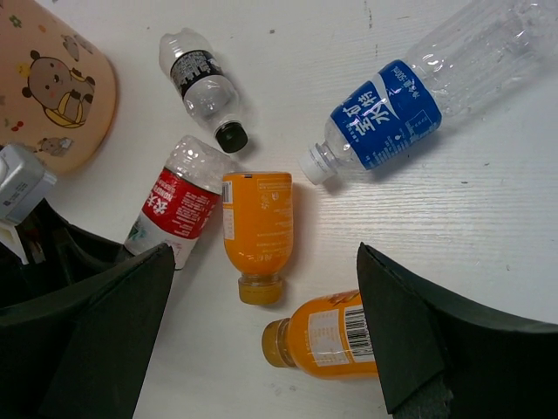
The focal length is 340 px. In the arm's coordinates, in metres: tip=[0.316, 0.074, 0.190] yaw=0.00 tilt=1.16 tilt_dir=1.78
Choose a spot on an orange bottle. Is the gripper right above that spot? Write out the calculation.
Orange bottle: pixel (324, 340)
Where the gripper would land: (355, 274)
Error right in the picture ≈ -0.009 m
Error up in the picture ≈ -0.051 m
Picture right, in the arm's axes = (cos(yaw), sin(yaw)) = (cos(0.00), sin(0.00)) = (1.000, 0.000)
Picture up, in the arm's axes = (-sin(yaw), cos(yaw)) = (0.000, 1.000)
Move = error right × picture right + error up × picture up = -0.009 × (1.000, 0.000) + (-0.051) × (0.000, 1.000) = (-0.009, -0.051) m
Target = tip + move = (0.316, 0.074) + (-0.009, -0.051) = (0.307, 0.023) m
Distance to move = √((-0.009)² + (-0.051)²) = 0.052 m
Lined up (within 0.02 m)? 0.052 ≥ 0.02, so no
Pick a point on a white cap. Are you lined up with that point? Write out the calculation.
White cap: pixel (315, 166)
Where the gripper would land: (355, 274)
Error right in the picture ≈ -0.020 m
Error up in the picture ≈ 0.088 m
Picture right, in the arm's axes = (cos(yaw), sin(yaw)) = (cos(0.00), sin(0.00)) = (1.000, 0.000)
Picture up, in the arm's axes = (-sin(yaw), cos(yaw)) = (0.000, 1.000)
Move = error right × picture right + error up × picture up = -0.020 × (1.000, 0.000) + 0.088 × (0.000, 1.000) = (-0.020, 0.088) m
Target = tip + move = (0.316, 0.074) + (-0.020, 0.088) = (0.296, 0.162) m
Distance to move = √((-0.020)² + 0.088²) = 0.090 m
Lined up (within 0.02 m)? 0.090 ≥ 0.02, so no
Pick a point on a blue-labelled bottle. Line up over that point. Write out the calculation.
Blue-labelled bottle: pixel (493, 43)
Where the gripper would land: (355, 274)
Error right in the picture ≈ 0.127 m
Error up in the picture ≈ 0.188 m
Picture right, in the arm's axes = (cos(yaw), sin(yaw)) = (cos(0.00), sin(0.00)) = (1.000, 0.000)
Picture up, in the arm's axes = (-sin(yaw), cos(yaw)) = (0.000, 1.000)
Move = error right × picture right + error up × picture up = 0.127 × (1.000, 0.000) + 0.188 × (0.000, 1.000) = (0.127, 0.188) m
Target = tip + move = (0.316, 0.074) + (0.127, 0.188) = (0.443, 0.262) m
Distance to move = √(0.127² + 0.188²) = 0.227 m
Lined up already (within 0.02 m)? 0.227 ≥ 0.02, so no
